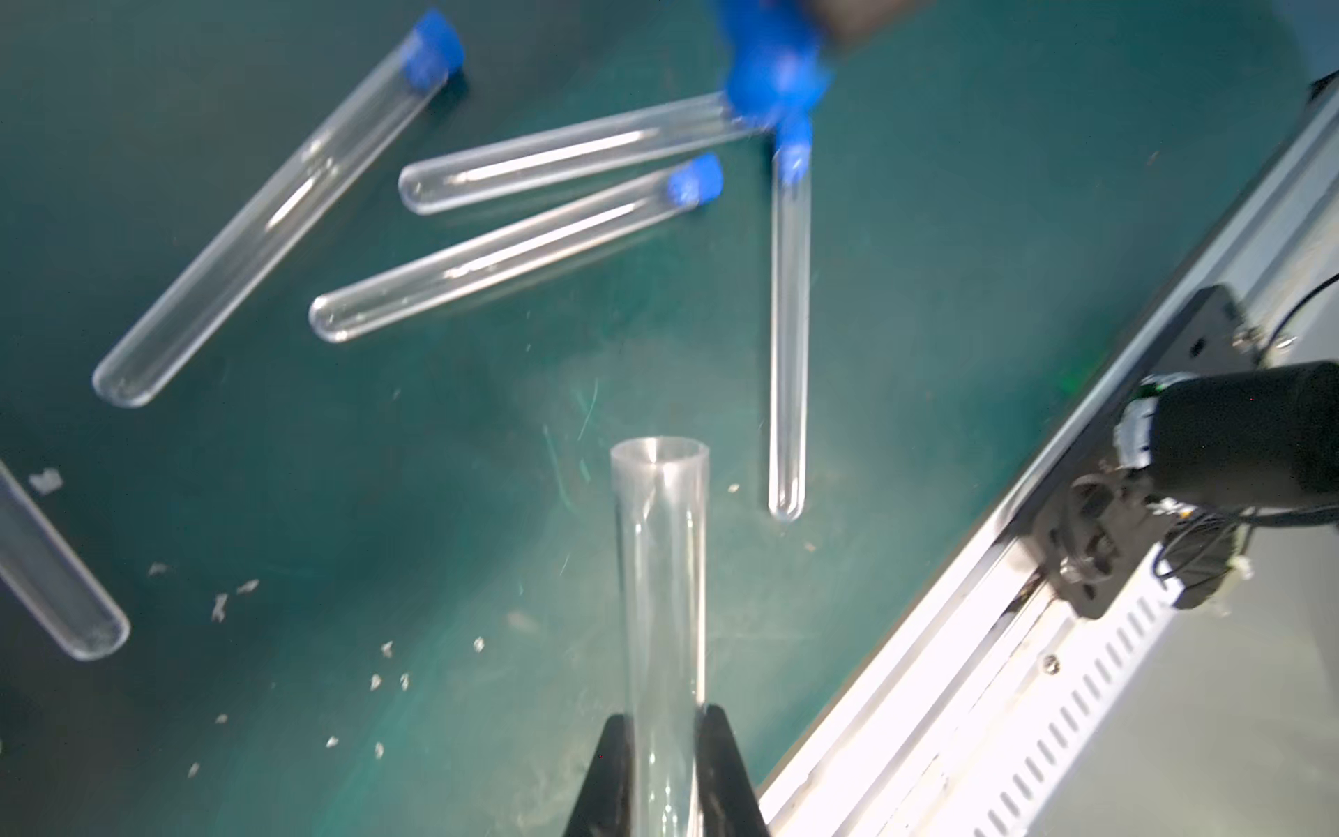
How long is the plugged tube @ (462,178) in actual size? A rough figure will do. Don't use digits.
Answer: Fourteen centimetres.
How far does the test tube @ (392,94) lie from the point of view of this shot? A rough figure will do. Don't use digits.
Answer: Seventeen centimetres.
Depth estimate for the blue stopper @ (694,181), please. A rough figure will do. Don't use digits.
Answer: Nineteen centimetres.
